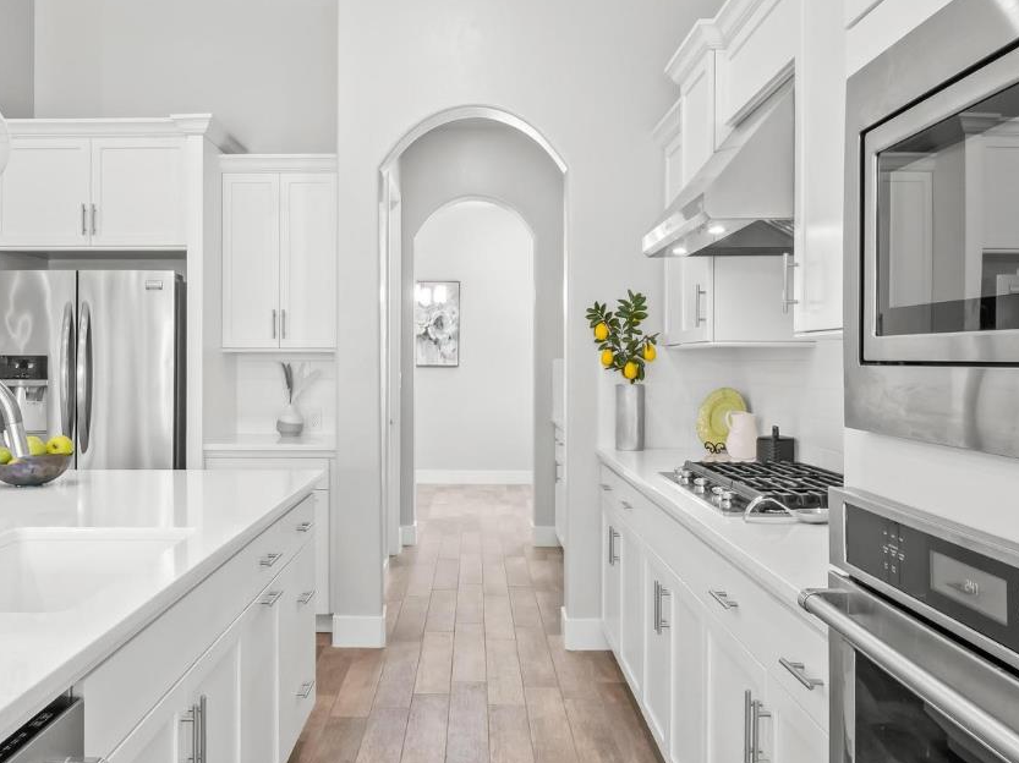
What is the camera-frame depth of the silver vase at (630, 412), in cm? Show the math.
Edges: (630, 383), (630, 451)
True span parallel to the image plane ≈ 30.4 cm
Span in the image = 451 - 383 = 68 px
Focal length ≈ 950 px
Depth = focal length · true span / span in the image = 950 · 30.4 / 68 = 424.7 cm
